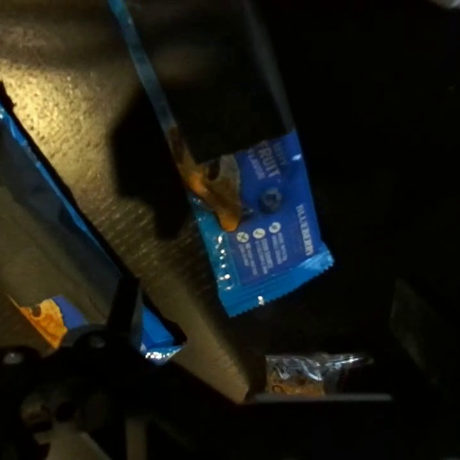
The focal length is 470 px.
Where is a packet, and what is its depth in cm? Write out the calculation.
Location: (248, 186)
Opposite edges: (173, 157), (289, 113)
Span in the image = √((289 - 173)² + (157 - 113)²) = 124 px
Actual span ≈ 4.4 cm
Distance from the camera = focal length × actual span / span in the image = 470 × 4.4 / 124 = 16.7 cm
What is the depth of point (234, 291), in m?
0.197
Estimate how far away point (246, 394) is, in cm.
24.9
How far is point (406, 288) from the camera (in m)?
0.153
